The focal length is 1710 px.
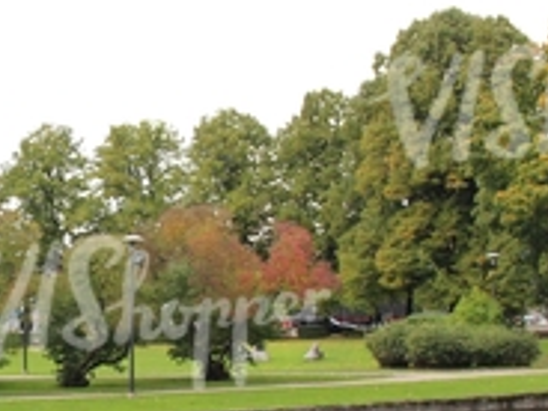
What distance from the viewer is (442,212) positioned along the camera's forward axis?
213 ft

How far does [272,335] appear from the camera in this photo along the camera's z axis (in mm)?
45524

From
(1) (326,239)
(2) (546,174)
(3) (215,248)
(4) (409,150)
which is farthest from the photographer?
(1) (326,239)

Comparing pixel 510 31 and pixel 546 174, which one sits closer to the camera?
pixel 546 174

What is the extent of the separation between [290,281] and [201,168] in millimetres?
29789

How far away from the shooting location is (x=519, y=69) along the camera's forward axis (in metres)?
59.8

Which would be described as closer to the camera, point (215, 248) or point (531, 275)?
point (215, 248)

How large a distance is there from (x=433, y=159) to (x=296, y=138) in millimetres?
15133

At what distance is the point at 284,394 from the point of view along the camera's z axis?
38.3 meters

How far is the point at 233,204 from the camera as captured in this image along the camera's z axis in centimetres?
7692

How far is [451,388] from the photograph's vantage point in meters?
39.4

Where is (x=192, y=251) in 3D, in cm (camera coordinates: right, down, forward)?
(-210, 119, 4402)

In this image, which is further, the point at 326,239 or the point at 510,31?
the point at 326,239

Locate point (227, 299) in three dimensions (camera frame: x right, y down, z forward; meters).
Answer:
(-1.18, 2.39, 43.74)

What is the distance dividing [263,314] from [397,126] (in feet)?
75.0

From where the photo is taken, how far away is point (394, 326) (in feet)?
164

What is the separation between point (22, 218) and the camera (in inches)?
1773

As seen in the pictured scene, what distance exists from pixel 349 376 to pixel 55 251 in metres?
8.35

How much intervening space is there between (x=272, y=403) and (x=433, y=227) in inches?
1193

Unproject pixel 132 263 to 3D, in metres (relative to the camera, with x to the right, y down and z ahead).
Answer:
(-3.28, 1.35, 39.66)

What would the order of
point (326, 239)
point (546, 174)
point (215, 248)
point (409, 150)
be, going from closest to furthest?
point (215, 248) → point (546, 174) → point (409, 150) → point (326, 239)

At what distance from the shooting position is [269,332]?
1782 inches

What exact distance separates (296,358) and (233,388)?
15.2 metres
